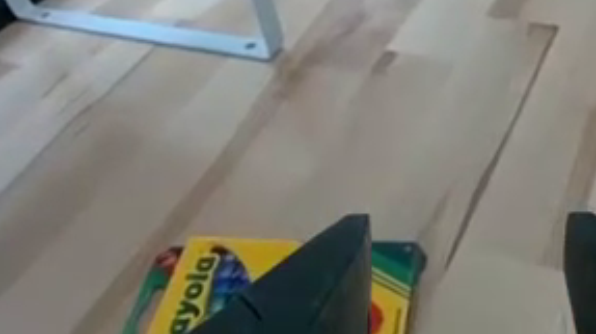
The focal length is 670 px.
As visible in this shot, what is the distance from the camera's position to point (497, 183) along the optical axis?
286mm

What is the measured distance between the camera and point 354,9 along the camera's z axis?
41.2 centimetres

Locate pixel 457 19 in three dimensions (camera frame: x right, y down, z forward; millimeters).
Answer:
(93, -85, 377)

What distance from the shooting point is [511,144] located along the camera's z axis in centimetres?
29.9

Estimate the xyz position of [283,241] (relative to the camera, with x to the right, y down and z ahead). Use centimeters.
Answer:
(-0.5, 3.2, 29.5)

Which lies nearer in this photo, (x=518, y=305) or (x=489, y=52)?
(x=518, y=305)

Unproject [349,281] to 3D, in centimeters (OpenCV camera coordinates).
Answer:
(0.7, 1.4, 8.3)

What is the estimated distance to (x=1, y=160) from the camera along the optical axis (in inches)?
15.18

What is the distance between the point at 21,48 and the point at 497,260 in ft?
1.155

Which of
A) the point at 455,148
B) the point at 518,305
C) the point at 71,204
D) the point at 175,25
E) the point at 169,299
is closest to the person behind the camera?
the point at 518,305

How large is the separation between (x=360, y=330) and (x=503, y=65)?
0.275 m

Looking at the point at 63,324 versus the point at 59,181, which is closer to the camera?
the point at 63,324

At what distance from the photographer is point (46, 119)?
403 millimetres

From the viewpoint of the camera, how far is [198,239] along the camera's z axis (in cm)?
29.3

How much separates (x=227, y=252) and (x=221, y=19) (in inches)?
8.02

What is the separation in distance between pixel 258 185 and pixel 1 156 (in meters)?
0.154

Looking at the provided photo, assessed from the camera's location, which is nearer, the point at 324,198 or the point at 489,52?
the point at 324,198

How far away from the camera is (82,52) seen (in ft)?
1.470

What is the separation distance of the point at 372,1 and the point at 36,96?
20.8cm

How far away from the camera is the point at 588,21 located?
0.348m

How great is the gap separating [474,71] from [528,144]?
6.1cm

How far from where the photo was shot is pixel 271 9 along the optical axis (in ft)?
1.241

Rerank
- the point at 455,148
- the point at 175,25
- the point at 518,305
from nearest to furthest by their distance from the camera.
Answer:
the point at 518,305 < the point at 455,148 < the point at 175,25
